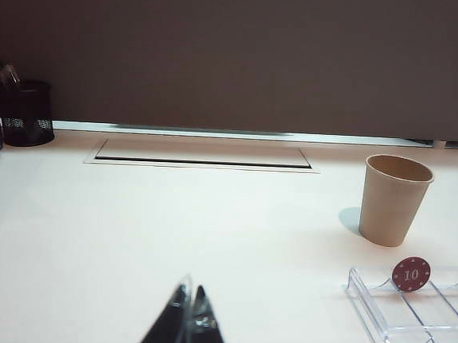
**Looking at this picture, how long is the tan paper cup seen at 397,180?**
I'd put the tan paper cup seen at 397,180 at 11.0 centimeters.

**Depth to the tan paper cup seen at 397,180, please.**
The depth is 39.1 centimeters.

